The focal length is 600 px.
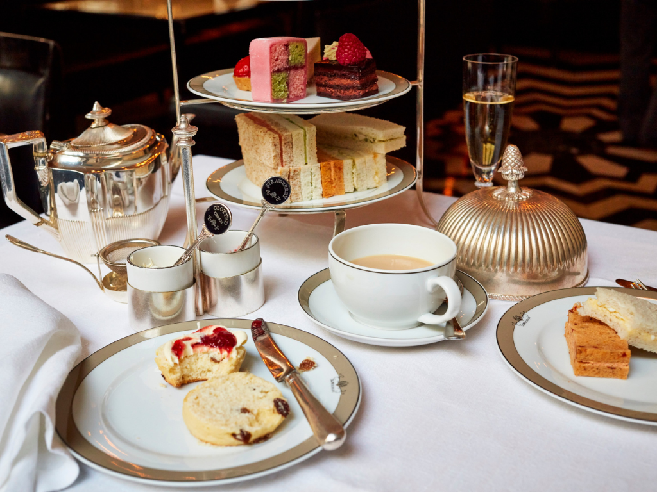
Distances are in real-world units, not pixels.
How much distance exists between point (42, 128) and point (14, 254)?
564mm

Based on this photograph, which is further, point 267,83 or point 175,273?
point 267,83

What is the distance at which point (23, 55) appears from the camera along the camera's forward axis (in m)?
1.38

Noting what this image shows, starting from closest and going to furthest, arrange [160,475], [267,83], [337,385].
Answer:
1. [160,475]
2. [337,385]
3. [267,83]

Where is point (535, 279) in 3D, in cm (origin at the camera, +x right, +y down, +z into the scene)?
(25, 4, 74)

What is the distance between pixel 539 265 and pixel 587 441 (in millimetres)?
257

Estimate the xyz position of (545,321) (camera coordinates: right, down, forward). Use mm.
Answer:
(239, 84, 665)

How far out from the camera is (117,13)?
300 centimetres

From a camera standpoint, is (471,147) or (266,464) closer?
(266,464)

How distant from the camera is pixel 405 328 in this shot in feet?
2.18

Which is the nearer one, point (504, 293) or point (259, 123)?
point (504, 293)

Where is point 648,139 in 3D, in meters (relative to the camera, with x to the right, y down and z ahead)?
(1.55, -0.51, 2.91)

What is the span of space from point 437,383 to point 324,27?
1.38 m

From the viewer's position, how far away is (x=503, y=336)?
0.63m

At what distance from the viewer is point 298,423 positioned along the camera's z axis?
517 millimetres

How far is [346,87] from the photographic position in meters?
0.82

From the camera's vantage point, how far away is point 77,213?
0.83 meters

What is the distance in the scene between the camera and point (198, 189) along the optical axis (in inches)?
46.4

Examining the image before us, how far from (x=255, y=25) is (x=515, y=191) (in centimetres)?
304

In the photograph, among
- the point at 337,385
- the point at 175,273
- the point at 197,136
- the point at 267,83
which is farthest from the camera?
the point at 197,136

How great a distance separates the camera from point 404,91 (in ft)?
2.69

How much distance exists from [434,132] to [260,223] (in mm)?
2790

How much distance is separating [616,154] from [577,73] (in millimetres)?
1958
